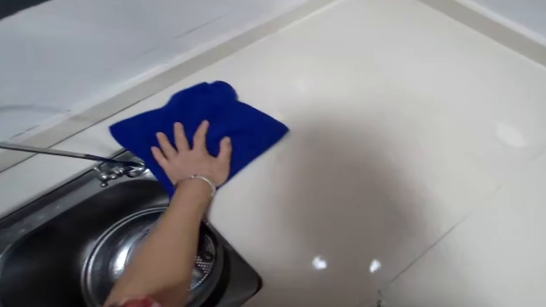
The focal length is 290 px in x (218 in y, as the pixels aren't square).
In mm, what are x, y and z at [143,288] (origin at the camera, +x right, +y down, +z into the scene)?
(-127, 181, 353)

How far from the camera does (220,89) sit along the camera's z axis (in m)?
0.557

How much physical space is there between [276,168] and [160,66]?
1.038 ft

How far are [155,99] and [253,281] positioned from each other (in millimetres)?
430

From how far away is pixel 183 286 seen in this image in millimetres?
365

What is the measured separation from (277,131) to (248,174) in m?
0.107

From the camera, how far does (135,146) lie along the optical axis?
0.558 meters

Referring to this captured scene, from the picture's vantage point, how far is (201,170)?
1.587 feet

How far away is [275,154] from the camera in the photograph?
0.493 meters

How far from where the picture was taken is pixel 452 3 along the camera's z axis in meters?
0.498

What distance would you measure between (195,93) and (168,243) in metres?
0.332

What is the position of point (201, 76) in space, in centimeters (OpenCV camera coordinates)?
(-13.1, -19.5, 57.1)

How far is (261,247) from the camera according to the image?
0.457 meters

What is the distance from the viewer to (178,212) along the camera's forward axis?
0.426 metres

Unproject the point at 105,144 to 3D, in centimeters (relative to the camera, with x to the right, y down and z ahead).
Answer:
(-28.6, -2.5, 57.7)

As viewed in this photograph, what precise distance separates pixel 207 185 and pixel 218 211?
0.197ft

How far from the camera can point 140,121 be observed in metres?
0.567
